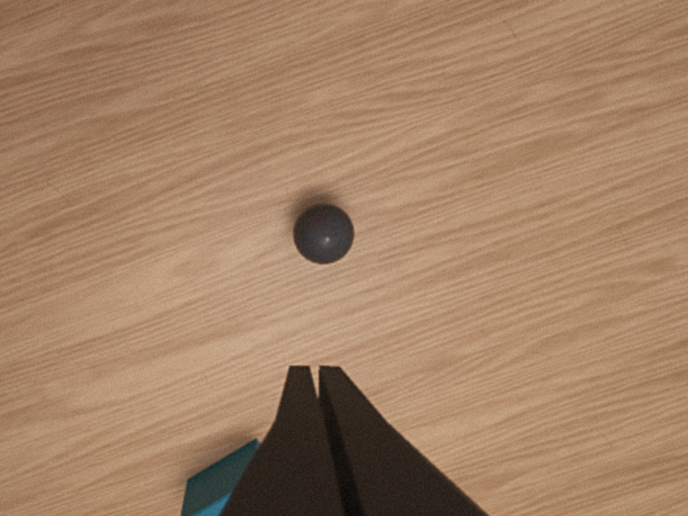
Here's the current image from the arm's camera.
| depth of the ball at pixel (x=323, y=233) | 33.0 cm |
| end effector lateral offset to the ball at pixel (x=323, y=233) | 1.8 cm to the right |
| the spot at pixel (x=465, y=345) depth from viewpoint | 39.2 cm |
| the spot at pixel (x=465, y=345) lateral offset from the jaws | 12.6 cm to the right |
